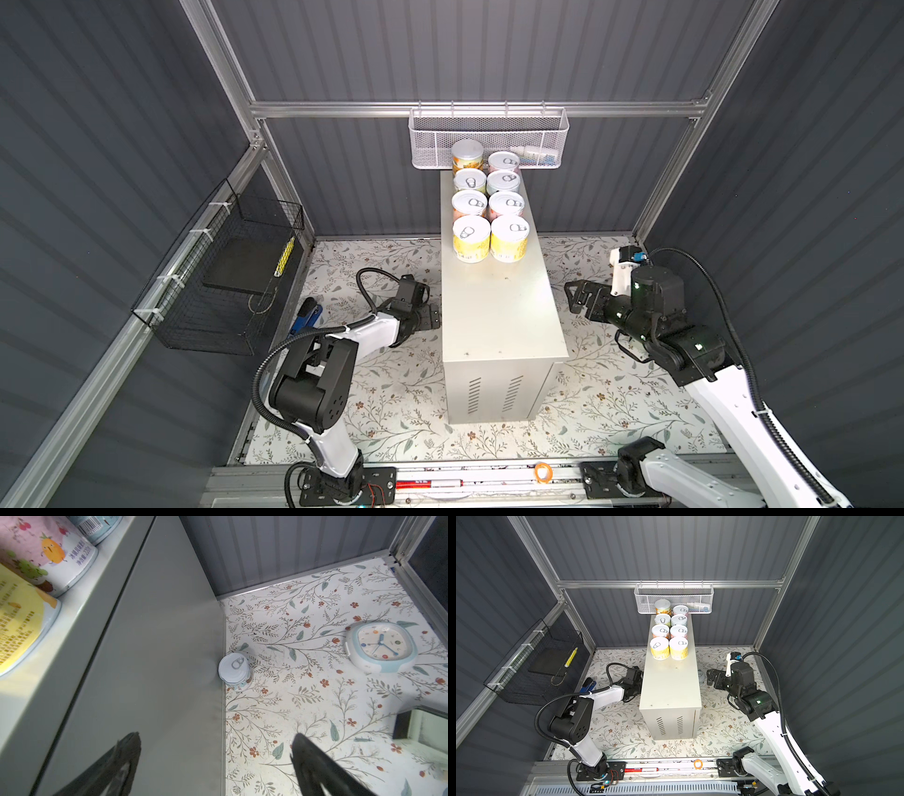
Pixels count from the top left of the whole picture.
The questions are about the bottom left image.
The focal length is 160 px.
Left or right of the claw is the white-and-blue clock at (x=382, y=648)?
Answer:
Right
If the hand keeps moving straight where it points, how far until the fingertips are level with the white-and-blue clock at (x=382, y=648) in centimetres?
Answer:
21.6 centimeters
